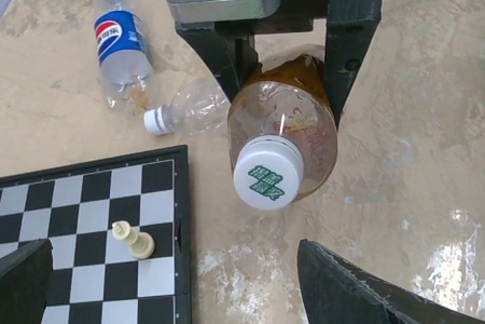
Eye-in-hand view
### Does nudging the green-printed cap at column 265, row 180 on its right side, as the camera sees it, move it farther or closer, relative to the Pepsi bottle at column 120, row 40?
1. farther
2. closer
2

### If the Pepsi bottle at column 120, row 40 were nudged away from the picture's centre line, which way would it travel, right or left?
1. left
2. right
1

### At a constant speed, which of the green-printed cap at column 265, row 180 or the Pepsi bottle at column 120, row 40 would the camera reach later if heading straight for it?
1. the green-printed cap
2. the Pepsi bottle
2

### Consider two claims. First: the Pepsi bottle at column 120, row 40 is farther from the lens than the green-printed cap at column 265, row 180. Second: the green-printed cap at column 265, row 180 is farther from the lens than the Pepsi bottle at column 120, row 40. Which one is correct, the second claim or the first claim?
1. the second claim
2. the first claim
2

